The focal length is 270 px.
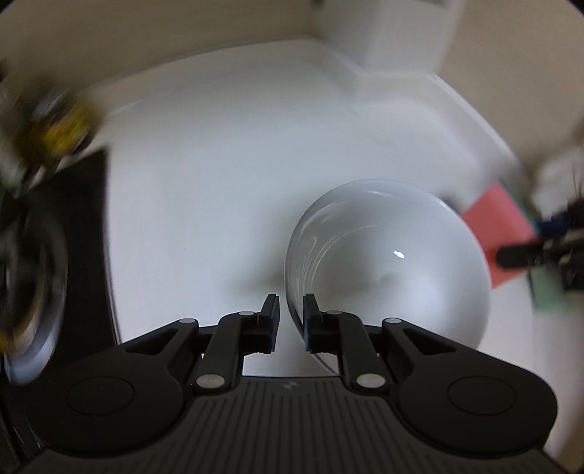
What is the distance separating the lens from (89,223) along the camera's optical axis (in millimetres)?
257

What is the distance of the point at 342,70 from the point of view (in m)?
0.37

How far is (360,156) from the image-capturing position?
1.083 feet

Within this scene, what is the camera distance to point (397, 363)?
72mm

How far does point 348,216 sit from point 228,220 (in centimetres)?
12.9

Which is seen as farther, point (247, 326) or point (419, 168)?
point (419, 168)

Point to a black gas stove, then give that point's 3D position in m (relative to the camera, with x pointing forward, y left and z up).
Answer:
(89,243), at (0.245, 0.229, -0.004)

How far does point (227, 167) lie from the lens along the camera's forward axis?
30.8cm

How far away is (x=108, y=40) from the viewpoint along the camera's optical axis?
0.823 ft

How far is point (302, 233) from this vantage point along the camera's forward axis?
189 millimetres

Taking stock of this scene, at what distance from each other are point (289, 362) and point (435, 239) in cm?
15.5

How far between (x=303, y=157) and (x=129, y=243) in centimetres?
22.4

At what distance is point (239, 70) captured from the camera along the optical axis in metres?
0.40

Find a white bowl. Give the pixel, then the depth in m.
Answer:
[394,263], 0.213 m

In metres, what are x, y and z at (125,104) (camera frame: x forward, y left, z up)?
(0.352, 0.280, 0.225)

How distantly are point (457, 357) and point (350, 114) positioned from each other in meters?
0.38

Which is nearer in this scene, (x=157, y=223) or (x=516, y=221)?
(x=516, y=221)

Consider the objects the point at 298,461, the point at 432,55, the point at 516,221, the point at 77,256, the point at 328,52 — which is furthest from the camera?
the point at 328,52

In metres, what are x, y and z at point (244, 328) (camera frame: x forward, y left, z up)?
(0.096, 0.018, -0.033)
